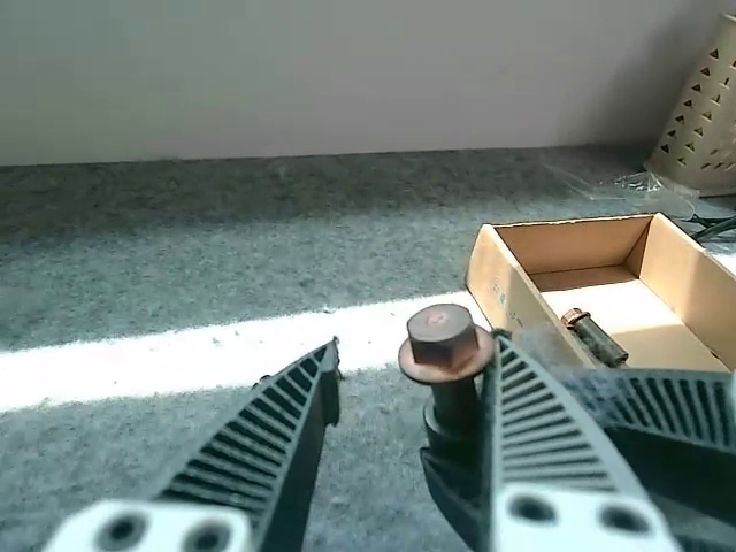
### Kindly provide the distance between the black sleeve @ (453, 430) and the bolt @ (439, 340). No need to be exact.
~4 cm

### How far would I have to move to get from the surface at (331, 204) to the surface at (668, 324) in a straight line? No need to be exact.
~26 cm

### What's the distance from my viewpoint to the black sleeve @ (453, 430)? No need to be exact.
~14 cm

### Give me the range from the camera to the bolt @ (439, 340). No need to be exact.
~12 cm

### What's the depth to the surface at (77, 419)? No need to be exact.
~25 cm

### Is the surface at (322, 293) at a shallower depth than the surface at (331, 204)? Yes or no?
yes

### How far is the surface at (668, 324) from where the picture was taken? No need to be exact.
~37 cm

